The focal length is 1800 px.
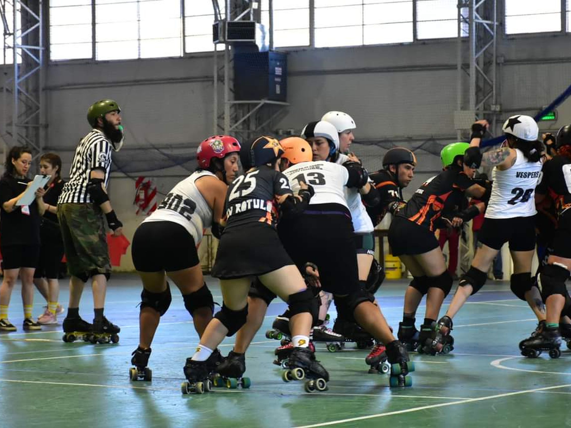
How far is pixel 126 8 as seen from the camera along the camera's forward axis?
1694 inches

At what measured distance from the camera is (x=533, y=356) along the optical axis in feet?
40.6

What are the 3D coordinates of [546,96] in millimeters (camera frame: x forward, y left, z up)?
(36611, -5302, 2385)

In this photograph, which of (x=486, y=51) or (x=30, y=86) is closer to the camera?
(x=486, y=51)

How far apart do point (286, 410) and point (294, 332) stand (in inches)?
39.3

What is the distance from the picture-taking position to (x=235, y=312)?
31.8 ft

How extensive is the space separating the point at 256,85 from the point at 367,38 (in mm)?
2700

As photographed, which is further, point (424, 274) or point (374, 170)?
point (374, 170)

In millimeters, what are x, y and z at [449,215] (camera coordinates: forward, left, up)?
(13779, -1257, -12)

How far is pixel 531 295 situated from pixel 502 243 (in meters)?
0.71

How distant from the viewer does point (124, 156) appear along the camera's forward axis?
4320 cm

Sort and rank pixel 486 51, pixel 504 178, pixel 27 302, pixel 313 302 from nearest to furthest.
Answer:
pixel 313 302 < pixel 504 178 < pixel 27 302 < pixel 486 51

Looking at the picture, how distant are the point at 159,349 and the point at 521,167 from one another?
3032 mm

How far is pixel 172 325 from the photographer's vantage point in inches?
688

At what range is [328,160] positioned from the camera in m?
11.7

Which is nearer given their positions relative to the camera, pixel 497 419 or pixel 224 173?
pixel 497 419

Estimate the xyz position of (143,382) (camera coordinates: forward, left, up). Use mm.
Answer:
(10505, 824, -981)

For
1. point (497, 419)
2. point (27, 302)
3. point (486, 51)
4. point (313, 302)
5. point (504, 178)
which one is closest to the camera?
point (497, 419)

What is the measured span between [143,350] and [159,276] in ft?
1.47

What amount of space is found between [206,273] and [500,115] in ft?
25.1

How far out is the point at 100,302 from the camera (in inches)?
589

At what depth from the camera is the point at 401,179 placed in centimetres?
1339

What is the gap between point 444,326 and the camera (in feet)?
42.1
